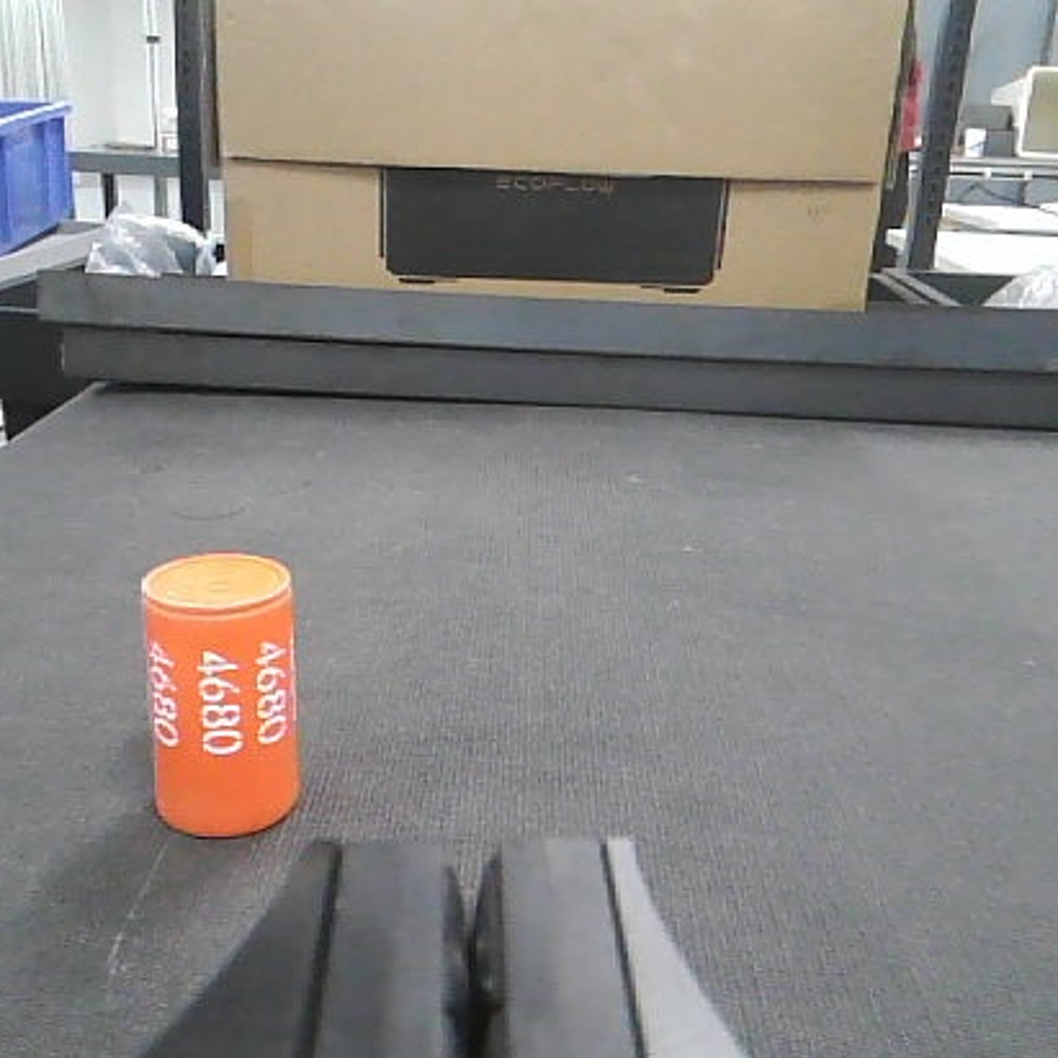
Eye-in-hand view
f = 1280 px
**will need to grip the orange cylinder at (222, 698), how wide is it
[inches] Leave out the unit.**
1.7

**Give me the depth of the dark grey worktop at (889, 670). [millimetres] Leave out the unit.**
538

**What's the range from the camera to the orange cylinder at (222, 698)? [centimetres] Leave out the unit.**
38.6

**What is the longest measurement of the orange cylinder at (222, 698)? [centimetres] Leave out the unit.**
9.0

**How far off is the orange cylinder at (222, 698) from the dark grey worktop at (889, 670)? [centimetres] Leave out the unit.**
29.4

